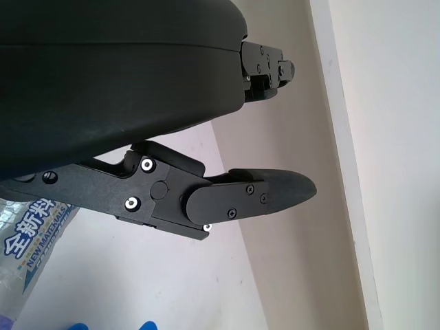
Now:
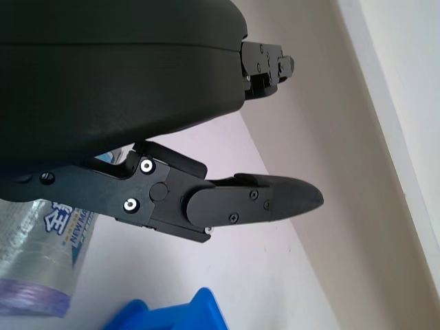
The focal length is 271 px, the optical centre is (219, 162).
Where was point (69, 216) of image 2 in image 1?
[30, 240]
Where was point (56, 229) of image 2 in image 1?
[14, 252]
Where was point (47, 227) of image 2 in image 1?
[6, 250]
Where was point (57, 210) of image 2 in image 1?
[20, 233]
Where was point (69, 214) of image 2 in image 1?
[31, 238]
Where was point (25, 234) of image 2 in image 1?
out of view
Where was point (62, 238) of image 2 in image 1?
[19, 263]
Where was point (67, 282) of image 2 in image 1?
[14, 306]
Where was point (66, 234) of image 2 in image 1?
[23, 258]
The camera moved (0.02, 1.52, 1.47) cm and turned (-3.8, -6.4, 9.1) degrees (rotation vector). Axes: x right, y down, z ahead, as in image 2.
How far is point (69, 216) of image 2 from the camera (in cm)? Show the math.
In image 1: (30, 240)
Lens distortion: small
Without the rotation = (30, 240) rotated by (3.8, 6.4, -9.1) degrees = (87, 241)
Parallax in y = 241 - 216 = 25 px
Pixels from centre = 241 - 162 = 79 px
Depth = (focal length · move down - pixels from centre · move ahead) / parallax = (271 · 1.52 - 79 · 1.47) / 25 = (411.92 - 116.13) / 25 = 295.79 / 25 = 11.8 cm
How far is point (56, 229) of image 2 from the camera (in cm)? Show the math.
In image 1: (14, 252)
Lens distortion: small
Without the rotation = (14, 252) rotated by (3.8, 6.4, -9.1) degrees = (75, 253)
Parallax in y = 253 - 229 = 24 px
Pixels from centre = 253 - 162 = 91 px
Depth = (focal length · move down - pixels from centre · move ahead) / parallax = (271 · 1.52 - 91 · 1.47) / 24 = (411.92 - 133.77) / 24 = 278.15 / 24 = 11.6 cm
